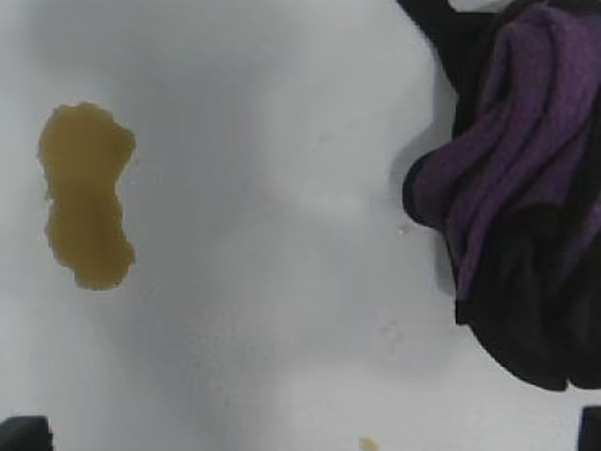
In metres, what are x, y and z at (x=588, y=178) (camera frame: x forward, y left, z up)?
(0.221, -0.076, 0.012)

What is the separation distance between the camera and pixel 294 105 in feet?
0.940

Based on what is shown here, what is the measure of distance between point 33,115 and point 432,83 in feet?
0.505

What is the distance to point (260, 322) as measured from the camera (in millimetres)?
288

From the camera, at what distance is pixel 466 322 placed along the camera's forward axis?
24.7 centimetres

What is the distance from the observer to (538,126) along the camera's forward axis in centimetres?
21.9

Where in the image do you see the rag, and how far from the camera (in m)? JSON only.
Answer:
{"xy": [533, 133], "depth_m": 0.221}

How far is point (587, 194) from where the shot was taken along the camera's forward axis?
222 mm

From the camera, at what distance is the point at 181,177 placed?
0.300 m

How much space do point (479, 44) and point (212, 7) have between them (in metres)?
0.103

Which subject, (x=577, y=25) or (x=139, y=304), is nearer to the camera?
(x=577, y=25)

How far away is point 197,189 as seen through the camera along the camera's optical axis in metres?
0.298

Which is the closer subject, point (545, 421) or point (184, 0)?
point (545, 421)

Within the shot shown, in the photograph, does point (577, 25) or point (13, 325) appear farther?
point (13, 325)

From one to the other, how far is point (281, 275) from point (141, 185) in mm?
64

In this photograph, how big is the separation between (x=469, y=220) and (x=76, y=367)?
164 millimetres

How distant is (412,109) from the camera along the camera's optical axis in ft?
0.895

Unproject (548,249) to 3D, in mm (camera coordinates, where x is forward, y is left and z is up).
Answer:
(225, -67, -7)
